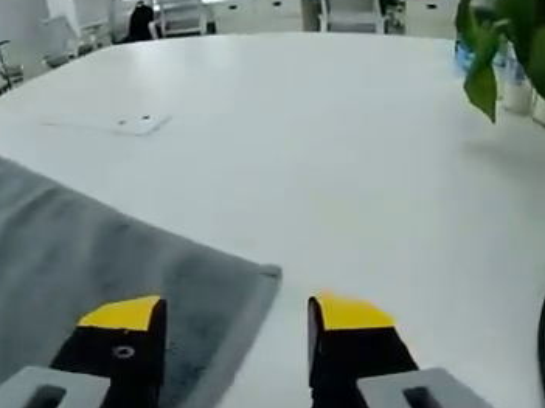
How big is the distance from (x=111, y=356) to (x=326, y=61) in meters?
0.564

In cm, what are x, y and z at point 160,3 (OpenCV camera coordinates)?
(-97.3, -178.7, 241.6)

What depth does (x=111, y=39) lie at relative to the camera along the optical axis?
2.523 m

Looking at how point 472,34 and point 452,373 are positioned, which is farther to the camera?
point 472,34

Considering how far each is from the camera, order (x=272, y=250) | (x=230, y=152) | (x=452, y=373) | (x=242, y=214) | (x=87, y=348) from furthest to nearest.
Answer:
(x=230, y=152)
(x=242, y=214)
(x=272, y=250)
(x=452, y=373)
(x=87, y=348)

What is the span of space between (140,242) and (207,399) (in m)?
0.125

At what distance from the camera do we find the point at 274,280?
190 millimetres

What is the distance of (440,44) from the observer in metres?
0.621

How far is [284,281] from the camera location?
190mm

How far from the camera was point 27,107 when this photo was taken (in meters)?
0.525

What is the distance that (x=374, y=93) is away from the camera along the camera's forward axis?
40.2 cm

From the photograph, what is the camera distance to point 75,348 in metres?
0.066

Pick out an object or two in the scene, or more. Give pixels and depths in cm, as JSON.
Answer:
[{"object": "towel", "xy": [24, 272], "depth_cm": 19.0}]

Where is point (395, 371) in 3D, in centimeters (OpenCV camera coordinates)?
(3.1, 4.2, 7.0)

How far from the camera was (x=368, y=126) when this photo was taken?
331 millimetres

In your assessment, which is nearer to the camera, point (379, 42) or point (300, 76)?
point (300, 76)

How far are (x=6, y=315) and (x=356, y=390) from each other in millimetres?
217

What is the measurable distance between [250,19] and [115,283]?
2.677 m
